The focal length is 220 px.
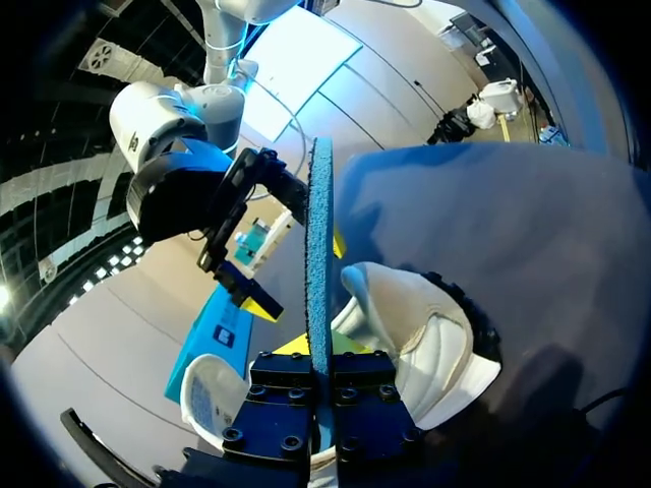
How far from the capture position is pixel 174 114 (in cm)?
14.8

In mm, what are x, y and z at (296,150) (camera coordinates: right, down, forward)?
(-267, -966, 1951)

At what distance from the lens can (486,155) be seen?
21.9 centimetres

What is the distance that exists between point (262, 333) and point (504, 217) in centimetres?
51.3

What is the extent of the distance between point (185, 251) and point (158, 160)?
112.08 inches

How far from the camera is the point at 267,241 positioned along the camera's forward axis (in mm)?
1784

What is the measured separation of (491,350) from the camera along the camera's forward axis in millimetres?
102

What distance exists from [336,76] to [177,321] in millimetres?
2842

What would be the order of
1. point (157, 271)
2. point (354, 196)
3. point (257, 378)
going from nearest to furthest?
1. point (257, 378)
2. point (354, 196)
3. point (157, 271)

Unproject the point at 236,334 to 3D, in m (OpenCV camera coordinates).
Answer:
(-0.228, 0.225, 0.499)

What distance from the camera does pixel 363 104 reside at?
1699 millimetres

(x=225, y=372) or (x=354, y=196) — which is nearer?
(x=225, y=372)

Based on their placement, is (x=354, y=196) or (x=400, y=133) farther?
(x=400, y=133)

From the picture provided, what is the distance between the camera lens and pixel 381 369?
71 mm

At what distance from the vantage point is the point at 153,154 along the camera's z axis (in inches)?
5.69

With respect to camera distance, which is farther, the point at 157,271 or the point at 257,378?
the point at 157,271

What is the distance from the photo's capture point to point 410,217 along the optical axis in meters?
0.298

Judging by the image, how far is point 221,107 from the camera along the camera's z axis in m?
0.234

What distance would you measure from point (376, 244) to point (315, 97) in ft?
6.346

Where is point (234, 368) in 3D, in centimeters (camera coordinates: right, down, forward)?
(-20.1, 26.9, 40.2)

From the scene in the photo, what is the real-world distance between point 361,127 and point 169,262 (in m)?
2.640

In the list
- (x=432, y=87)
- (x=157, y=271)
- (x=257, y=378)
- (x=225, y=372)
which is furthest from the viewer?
(x=157, y=271)

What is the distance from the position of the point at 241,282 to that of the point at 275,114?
1.644 metres
